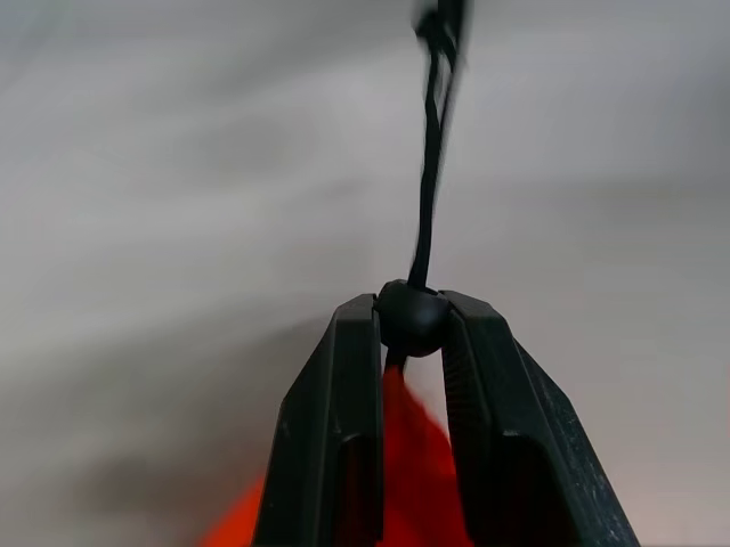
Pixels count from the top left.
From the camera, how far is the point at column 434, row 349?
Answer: Around 3.6 inches.
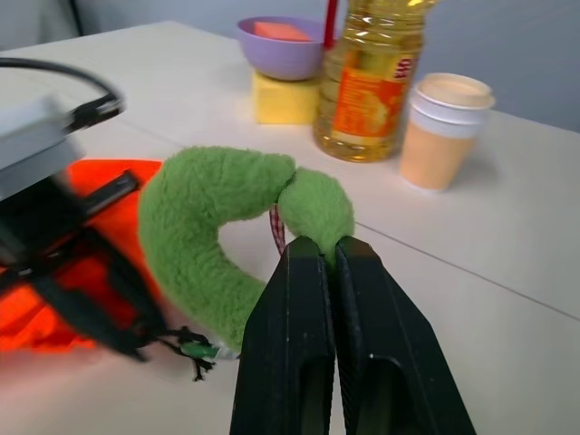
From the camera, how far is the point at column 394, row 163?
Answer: Around 15.9 inches.
